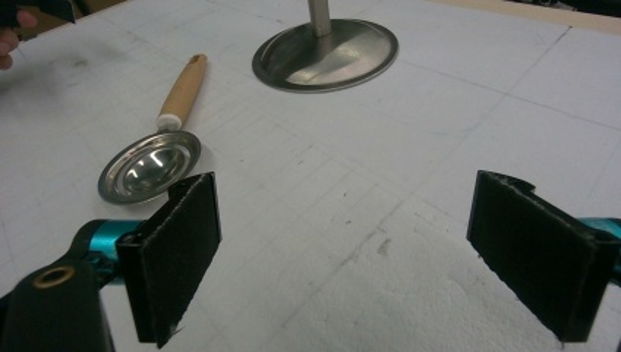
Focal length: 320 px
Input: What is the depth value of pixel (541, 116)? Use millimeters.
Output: The camera is 210 millimeters from pixel (541, 116).
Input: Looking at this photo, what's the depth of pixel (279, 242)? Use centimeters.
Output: Pixel (279, 242) sits about 17.5 centimeters away.
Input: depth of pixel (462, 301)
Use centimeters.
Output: I'd say 14.0 centimeters.
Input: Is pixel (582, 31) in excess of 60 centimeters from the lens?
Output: No.
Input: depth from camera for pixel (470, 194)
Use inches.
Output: Approximately 7.0 inches.
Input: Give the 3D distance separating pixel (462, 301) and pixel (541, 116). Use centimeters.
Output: Just about 14.6 centimeters.
